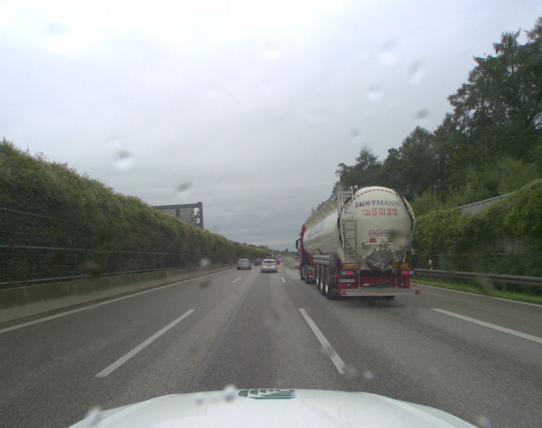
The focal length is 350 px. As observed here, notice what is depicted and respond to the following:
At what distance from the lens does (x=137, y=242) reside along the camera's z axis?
1863 cm

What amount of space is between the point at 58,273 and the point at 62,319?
142 inches

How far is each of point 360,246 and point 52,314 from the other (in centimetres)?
899

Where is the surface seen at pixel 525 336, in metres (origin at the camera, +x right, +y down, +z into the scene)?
(4.73, 2.27, 6.42)

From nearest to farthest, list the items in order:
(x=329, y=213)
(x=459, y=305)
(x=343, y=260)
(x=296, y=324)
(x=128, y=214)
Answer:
(x=296, y=324), (x=459, y=305), (x=343, y=260), (x=329, y=213), (x=128, y=214)

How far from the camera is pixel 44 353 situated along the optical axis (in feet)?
17.6

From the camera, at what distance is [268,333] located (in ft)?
22.7

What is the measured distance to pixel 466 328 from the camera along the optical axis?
23.8 feet

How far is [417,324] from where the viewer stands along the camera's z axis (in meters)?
7.79

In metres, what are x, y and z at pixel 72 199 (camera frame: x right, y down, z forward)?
(-6.77, -0.44, 11.85)

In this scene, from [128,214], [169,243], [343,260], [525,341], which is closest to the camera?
[525,341]

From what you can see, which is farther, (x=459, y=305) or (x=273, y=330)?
(x=459, y=305)

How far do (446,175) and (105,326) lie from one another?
6723 cm

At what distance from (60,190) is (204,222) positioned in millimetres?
30982

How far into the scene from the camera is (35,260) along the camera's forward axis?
424 inches

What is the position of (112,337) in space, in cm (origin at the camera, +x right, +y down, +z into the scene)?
(-315, 241, 659)

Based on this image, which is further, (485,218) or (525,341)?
(485,218)

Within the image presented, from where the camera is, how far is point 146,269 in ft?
65.7

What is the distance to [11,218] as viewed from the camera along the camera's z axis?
966 centimetres

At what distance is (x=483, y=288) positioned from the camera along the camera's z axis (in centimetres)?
1723

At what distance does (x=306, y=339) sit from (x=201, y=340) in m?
1.96

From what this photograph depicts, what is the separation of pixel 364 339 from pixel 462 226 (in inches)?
597
